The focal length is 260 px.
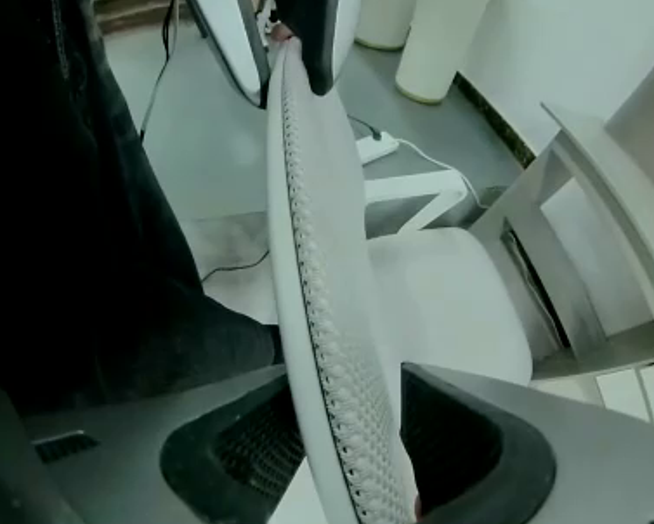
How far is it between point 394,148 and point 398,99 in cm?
41.7

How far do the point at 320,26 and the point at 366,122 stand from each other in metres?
0.973

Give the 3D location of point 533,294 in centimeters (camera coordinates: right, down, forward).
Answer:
(96.1, 16.9, 100.9)

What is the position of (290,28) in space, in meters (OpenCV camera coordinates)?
(-0.030, -0.160, 0.142)

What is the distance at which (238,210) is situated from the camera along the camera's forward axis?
0.749 m

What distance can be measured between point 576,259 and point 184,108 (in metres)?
1.702

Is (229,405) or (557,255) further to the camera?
(557,255)

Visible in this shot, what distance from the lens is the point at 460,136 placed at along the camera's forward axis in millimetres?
1011

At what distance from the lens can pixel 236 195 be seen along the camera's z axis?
2.534 feet

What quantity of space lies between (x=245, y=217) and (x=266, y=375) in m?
0.711

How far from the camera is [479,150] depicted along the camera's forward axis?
984mm

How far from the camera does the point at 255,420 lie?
2.97 inches

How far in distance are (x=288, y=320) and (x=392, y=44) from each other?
1.874 meters

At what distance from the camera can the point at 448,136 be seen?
3.276 ft

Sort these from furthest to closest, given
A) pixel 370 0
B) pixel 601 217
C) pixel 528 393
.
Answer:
pixel 370 0 → pixel 601 217 → pixel 528 393

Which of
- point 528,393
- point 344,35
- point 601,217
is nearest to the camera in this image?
point 528,393

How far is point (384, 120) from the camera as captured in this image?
995mm

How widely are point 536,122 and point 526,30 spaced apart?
44.0 centimetres

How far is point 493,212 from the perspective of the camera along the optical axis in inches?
31.93

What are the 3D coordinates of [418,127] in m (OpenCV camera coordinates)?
(0.392, -0.586, 1.004)

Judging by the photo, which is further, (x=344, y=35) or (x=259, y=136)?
(x=259, y=136)

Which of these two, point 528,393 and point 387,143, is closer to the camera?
point 528,393

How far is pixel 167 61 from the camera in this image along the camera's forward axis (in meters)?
1.134
